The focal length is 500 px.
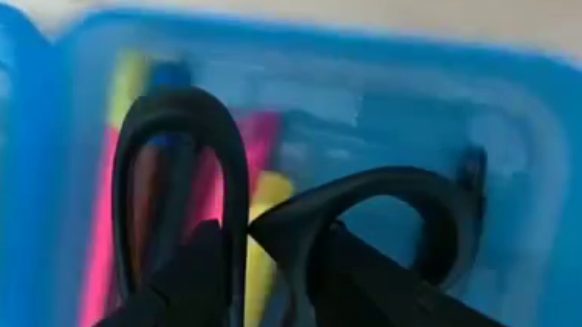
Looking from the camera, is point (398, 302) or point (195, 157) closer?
point (398, 302)

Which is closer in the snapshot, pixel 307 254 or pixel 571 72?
pixel 307 254

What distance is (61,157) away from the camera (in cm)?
14.8

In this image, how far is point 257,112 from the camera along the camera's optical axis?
13.7 cm

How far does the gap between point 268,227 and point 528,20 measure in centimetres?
8.3

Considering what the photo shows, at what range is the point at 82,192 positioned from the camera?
0.148 meters

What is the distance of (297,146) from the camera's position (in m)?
0.137

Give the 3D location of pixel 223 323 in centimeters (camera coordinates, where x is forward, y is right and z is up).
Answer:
(8.7, -1.2, -2.8)

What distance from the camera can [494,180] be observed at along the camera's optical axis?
0.130 metres

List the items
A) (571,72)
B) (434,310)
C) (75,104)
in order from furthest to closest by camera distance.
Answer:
1. (75,104)
2. (571,72)
3. (434,310)

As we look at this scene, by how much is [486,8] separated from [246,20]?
61 mm

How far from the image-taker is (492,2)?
0.428 feet

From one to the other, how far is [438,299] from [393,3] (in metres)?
0.087

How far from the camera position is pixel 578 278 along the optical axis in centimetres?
13.0

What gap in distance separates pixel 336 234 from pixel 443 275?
0.133ft

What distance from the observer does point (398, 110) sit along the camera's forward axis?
132mm

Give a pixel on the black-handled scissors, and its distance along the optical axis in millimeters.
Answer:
(177, 168), 137 millimeters

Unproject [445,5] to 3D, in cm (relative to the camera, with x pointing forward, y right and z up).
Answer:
(13.2, 3.8, 4.0)
